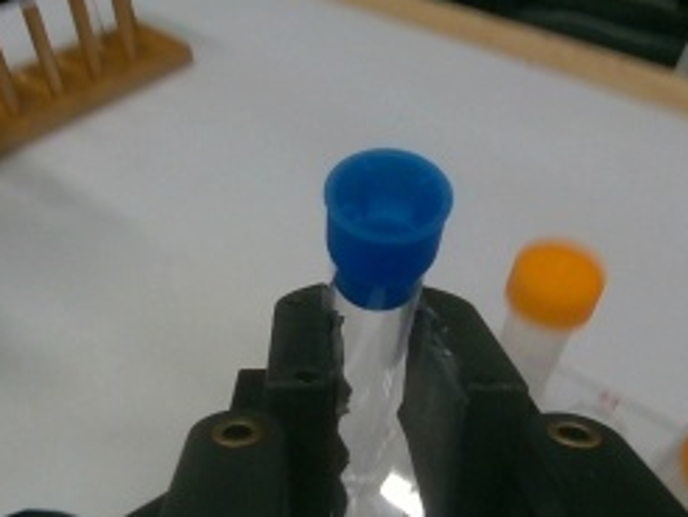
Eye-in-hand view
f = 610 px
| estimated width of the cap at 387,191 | 0.5 inches |
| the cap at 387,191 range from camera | 2.6 inches |
